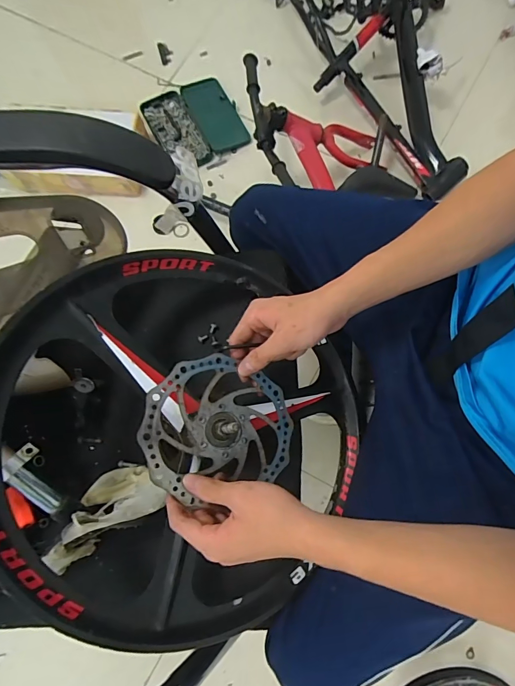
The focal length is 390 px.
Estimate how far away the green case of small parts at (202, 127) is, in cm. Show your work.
Endpoints: (157, 142), (234, 103)
Actual size ≈ 25.0 cm
Size in the image = sqrt((234 - 157)^2 + (142 - 103)^2) = 86 px
Depth = focal length * actual size / size in the image = 390 * 25.0 / 86 = 113.4 cm
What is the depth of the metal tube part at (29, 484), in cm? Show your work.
Endpoints: (20, 448), (53, 515)
Actual size ≈ 7.9 cm
Size in the image = sqrt((53 - 20)^2 + (515 - 448)^2) = 75 px
Depth = focal length * actual size / size in the image = 390 * 7.9 / 75 = 41.1 cm
